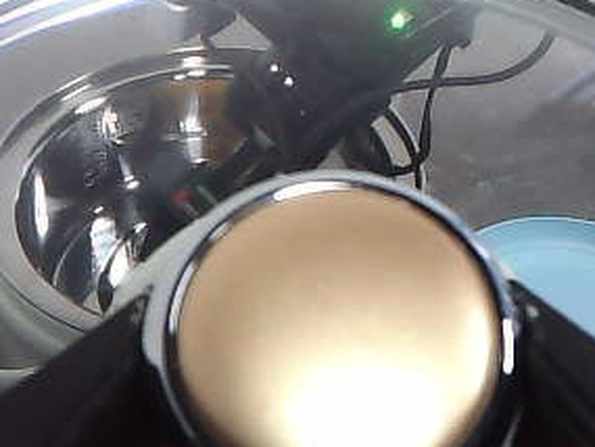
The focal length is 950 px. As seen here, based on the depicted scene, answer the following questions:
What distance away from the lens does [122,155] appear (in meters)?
0.203

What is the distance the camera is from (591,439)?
9.4 cm

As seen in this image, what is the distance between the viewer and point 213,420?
10.0 cm

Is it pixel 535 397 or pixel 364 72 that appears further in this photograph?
pixel 364 72

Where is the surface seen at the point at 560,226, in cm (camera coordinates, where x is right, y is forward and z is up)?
(17.4, 62.4, -0.2)

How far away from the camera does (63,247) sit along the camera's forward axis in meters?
0.199

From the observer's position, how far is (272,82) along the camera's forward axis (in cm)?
20.5

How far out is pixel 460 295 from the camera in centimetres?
10.6

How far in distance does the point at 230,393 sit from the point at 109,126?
110 mm

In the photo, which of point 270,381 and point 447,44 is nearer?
point 270,381

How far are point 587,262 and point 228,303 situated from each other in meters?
0.544

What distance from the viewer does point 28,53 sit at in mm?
191

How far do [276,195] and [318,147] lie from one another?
9.8 cm

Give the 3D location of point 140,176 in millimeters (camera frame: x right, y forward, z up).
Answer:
(-34, 205, 10)

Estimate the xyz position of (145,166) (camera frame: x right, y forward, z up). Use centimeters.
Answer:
(-3.3, 20.5, 1.2)

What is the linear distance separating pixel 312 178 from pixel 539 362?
34 mm

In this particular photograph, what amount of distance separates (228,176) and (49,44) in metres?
0.047

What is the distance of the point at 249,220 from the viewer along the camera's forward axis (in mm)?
112

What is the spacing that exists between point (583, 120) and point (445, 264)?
0.105 m

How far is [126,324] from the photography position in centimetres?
11.7

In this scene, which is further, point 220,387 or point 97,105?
point 97,105
